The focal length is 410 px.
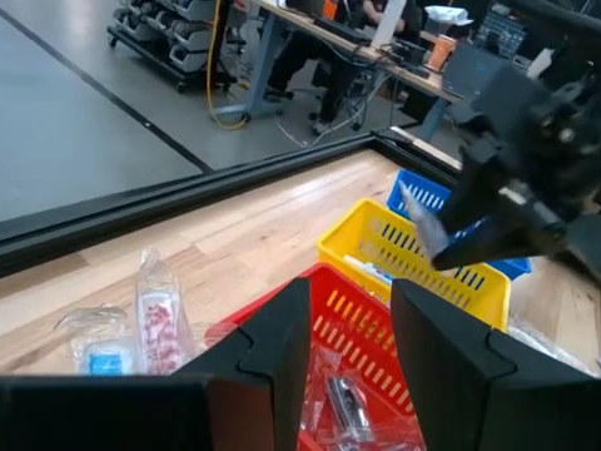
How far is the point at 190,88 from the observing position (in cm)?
290.0

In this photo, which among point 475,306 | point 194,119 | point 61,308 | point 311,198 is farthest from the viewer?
point 194,119

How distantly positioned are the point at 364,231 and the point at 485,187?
0.453 feet

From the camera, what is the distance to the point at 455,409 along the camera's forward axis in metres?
0.068

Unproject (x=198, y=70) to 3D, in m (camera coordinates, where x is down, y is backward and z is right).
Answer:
(-1.074, -2.845, -0.705)

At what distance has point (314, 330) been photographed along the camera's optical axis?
0.980 feet

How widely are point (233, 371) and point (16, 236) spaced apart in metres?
0.282

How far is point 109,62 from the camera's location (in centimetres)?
287.6

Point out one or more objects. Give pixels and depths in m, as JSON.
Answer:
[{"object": "red basket", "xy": [351, 365], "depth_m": 0.284}]

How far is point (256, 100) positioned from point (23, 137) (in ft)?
4.736

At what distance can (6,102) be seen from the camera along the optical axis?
205.5 cm

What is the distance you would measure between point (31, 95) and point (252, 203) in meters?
2.313

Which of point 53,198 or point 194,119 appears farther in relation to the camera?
point 194,119

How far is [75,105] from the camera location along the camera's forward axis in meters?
2.243

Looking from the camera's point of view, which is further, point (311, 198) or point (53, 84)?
point (53, 84)

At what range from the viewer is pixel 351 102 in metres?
2.832

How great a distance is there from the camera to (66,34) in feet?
9.997

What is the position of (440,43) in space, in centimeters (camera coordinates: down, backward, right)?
(-96.5, -211.4, 74.1)
